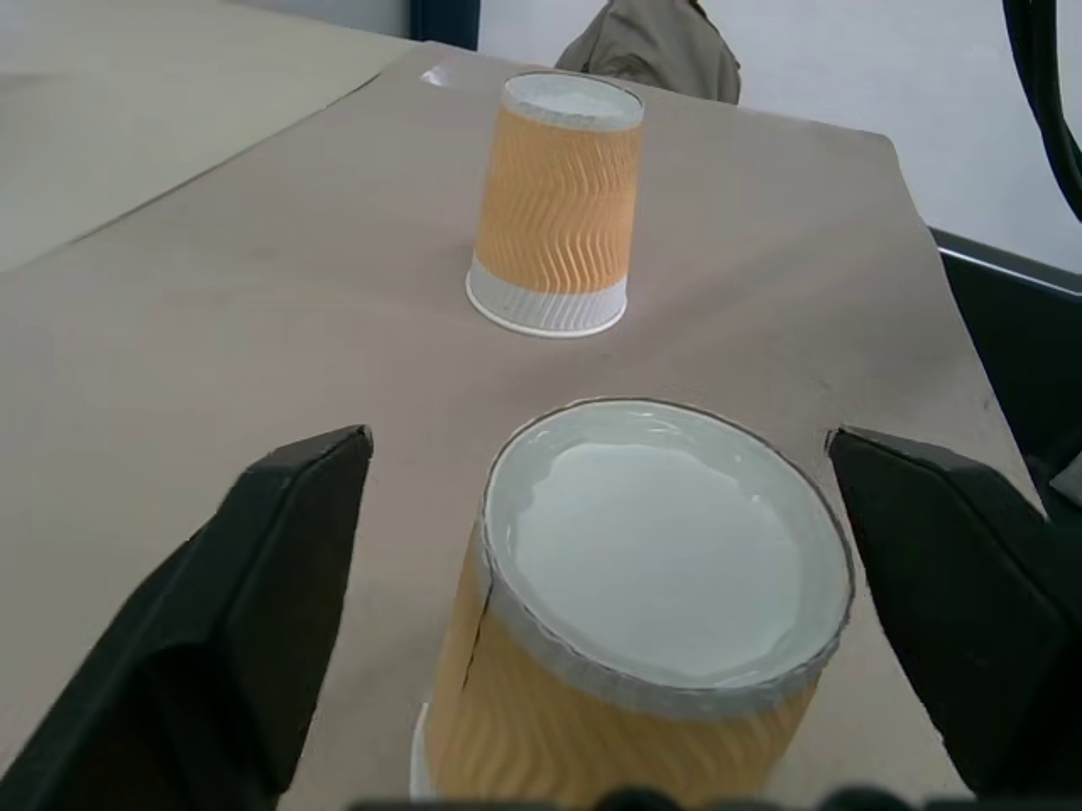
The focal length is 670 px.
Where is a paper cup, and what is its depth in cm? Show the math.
Location: (546, 277)
Endpoints: (542, 336), (568, 75)
Span in pixels = sqrt((568 - 542)^2 + (336 - 75)^2) = 262 px
Actual span ≈ 10.0 cm
Distance = focal length * actual span / span in pixels = 670 * 10.0 / 262 = 25.6 cm
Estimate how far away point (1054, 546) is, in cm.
6.5
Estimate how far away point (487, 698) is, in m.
0.092
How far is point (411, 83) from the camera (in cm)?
51.2
